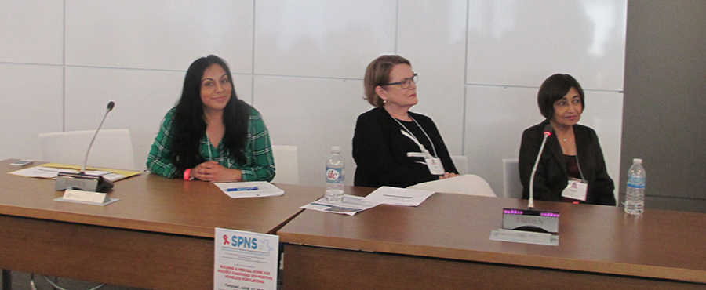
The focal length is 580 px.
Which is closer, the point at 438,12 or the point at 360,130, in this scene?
the point at 360,130

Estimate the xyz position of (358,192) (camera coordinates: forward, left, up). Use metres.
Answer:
(2.31, -0.02, -0.19)

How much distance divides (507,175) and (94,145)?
222cm

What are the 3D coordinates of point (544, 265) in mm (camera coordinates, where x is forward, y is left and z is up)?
(1466, -484, -305)

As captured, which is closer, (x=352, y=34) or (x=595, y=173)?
(x=595, y=173)

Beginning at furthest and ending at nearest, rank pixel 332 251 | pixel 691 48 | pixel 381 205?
pixel 691 48 → pixel 381 205 → pixel 332 251

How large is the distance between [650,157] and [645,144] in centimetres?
11

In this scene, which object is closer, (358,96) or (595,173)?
(595,173)

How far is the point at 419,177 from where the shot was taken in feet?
9.05

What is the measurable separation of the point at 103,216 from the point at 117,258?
5.3 inches

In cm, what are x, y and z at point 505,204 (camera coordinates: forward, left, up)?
(215, -57, -22)

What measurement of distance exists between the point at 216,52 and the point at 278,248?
254cm

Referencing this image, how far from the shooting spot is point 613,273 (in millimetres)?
1443

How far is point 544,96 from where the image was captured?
305 cm

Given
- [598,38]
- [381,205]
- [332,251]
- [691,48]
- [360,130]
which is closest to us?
[332,251]

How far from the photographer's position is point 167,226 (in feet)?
5.64

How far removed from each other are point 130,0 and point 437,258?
3188mm

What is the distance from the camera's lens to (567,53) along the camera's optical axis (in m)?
3.50

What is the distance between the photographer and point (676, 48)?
14.3ft

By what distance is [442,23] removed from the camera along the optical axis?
3.61m

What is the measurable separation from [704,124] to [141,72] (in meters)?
4.15

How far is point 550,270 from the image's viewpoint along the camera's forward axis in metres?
1.49

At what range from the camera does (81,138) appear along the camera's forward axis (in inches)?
121
